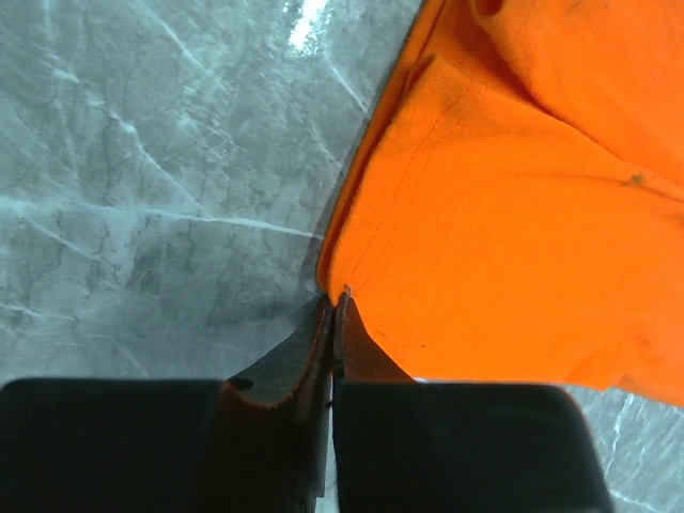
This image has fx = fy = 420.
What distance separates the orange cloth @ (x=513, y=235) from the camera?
The camera sees the orange cloth @ (x=513, y=235) at a depth of 16.6 cm.
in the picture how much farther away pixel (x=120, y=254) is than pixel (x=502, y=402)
Taking pixel (x=502, y=402) as the reference, pixel (x=120, y=254) is farther away by 8.7 cm.
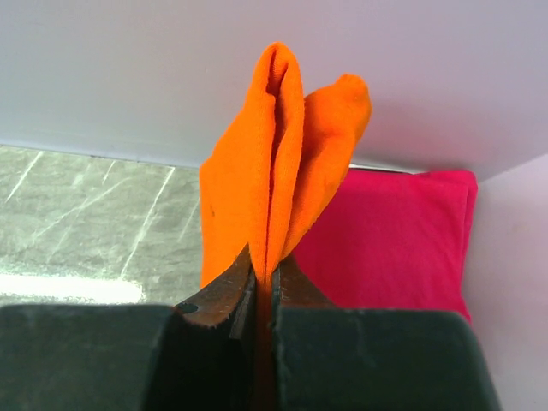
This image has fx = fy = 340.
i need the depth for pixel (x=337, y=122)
Seen from the camera, pixel (x=337, y=122) lies at a depth of 12.0 cm.
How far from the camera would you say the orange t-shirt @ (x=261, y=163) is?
The z-distance from the camera to the orange t-shirt @ (x=261, y=163) is 10.5 cm.
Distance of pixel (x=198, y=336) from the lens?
Pixel (x=198, y=336) appears at a camera distance of 4.4 cm.
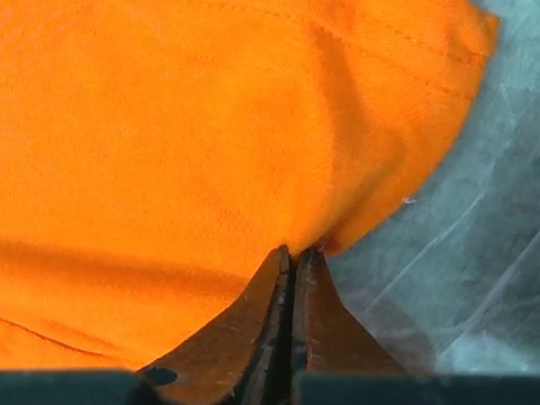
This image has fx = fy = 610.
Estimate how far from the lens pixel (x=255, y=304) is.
Pixel (x=255, y=304) is at a depth of 10.7 cm.
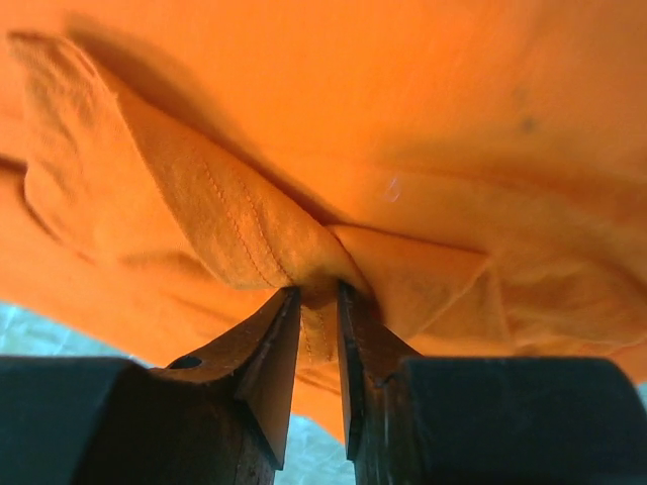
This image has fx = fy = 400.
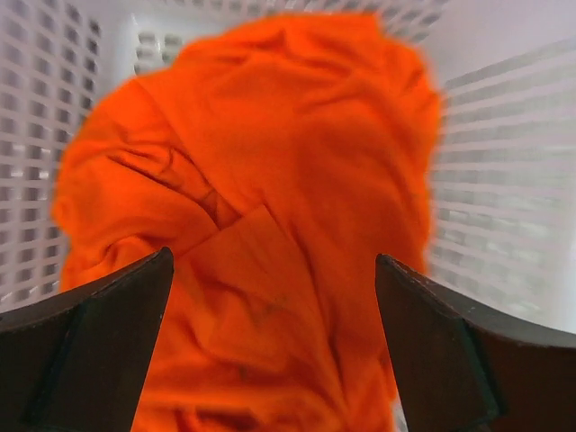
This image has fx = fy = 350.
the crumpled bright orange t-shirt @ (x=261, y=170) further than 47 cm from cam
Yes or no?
no
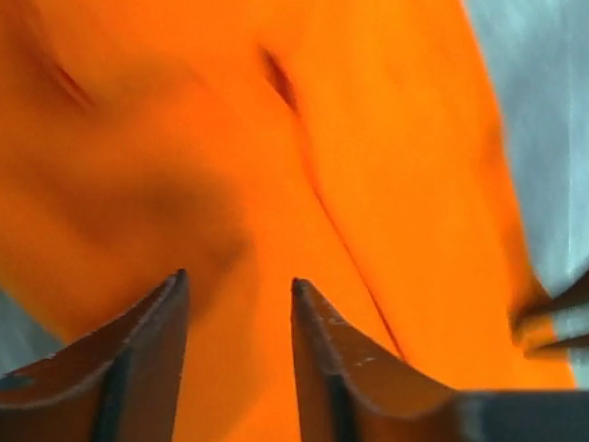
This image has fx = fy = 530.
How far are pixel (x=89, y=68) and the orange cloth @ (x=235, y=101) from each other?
Pixel (x=89, y=68) and the orange cloth @ (x=235, y=101) sit about 4.8 cm from each other.
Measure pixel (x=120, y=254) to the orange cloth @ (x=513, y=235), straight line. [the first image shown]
The real-world distance between pixel (x=120, y=254) and the orange cloth @ (x=513, y=235) is approximately 13.9 cm.
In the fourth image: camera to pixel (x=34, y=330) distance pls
The camera is separated from pixel (x=34, y=330) by 25.6 cm.
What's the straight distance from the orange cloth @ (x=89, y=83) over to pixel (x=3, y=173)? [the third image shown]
The actual distance between the orange cloth @ (x=89, y=83) and pixel (x=3, y=173) is close to 3.2 cm.
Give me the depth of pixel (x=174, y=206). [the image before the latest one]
Pixel (x=174, y=206) is at a depth of 19.5 cm.
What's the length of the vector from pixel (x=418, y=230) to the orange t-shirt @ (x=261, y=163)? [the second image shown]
Pixel (x=418, y=230) and the orange t-shirt @ (x=261, y=163) sit about 28.2 cm from each other.
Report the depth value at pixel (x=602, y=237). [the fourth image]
From the lens, pixel (x=602, y=237) is about 11.8 cm away.
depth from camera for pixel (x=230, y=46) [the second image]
The z-distance from the camera to pixel (x=230, y=46) is 20.6 cm.
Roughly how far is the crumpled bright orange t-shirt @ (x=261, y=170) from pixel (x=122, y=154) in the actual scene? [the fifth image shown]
The vector from the crumpled bright orange t-shirt @ (x=261, y=170) to pixel (x=122, y=154) has a length of 7.6 cm.
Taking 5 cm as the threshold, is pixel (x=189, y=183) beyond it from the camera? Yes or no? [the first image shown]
yes
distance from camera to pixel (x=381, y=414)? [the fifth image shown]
The z-distance from the camera to pixel (x=381, y=414) is 20.5 cm.
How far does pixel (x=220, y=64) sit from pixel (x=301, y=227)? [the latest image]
Measured in 3D, the distance from pixel (x=301, y=227) to pixel (x=220, y=64) is 6.4 cm.
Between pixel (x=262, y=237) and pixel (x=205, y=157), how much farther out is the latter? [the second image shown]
Taking pixel (x=262, y=237) as the reference, pixel (x=205, y=157) is farther away by 27.8 cm.
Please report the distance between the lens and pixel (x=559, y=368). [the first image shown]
The camera is separated from pixel (x=559, y=368) by 21.5 cm.
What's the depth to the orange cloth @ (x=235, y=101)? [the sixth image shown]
The estimated depth of the orange cloth @ (x=235, y=101) from the camera is 16.7 cm.
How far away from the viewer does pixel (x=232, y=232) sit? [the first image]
The camera depth at pixel (x=232, y=232) is 12.8 cm.
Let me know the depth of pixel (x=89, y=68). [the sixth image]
The camera's distance to pixel (x=89, y=68) comes out to 13.4 cm.
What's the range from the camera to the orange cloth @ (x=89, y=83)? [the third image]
The estimated depth of the orange cloth @ (x=89, y=83) from the camera is 14.1 cm.
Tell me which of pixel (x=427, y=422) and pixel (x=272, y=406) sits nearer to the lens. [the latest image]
Between pixel (x=427, y=422) and pixel (x=272, y=406), the one that comes first in depth is pixel (x=427, y=422).
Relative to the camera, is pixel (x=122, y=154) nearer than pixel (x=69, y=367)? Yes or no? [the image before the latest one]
no
